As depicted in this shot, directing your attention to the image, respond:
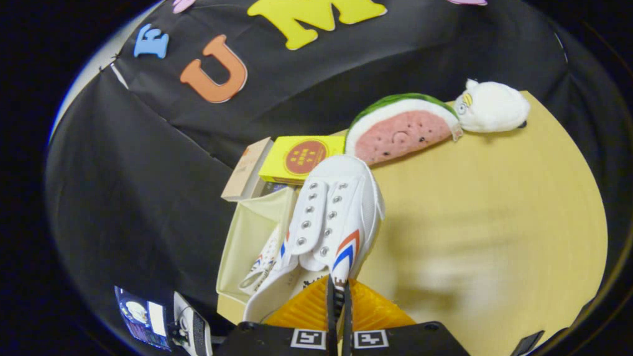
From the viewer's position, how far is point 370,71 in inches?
19.95

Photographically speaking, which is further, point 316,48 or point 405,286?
point 316,48

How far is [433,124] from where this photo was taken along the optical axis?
0.37m

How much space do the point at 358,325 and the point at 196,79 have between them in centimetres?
95.5

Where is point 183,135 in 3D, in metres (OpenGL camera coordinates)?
(-0.735, 0.277, -0.884)

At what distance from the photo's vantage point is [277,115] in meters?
0.73

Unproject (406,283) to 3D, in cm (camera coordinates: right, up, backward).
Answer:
(15.0, -20.8, -27.2)

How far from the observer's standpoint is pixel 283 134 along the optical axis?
0.80 metres

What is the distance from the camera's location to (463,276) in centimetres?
21.6

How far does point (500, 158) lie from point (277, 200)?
501 mm

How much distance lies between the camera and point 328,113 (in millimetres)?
678

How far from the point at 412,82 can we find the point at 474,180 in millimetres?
389

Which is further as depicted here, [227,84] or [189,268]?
[189,268]

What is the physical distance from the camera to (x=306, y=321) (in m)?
0.08

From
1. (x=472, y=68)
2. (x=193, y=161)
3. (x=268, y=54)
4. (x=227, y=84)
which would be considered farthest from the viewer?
(x=193, y=161)

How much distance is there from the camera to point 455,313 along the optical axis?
0.583 feet

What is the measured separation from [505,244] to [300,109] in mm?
737
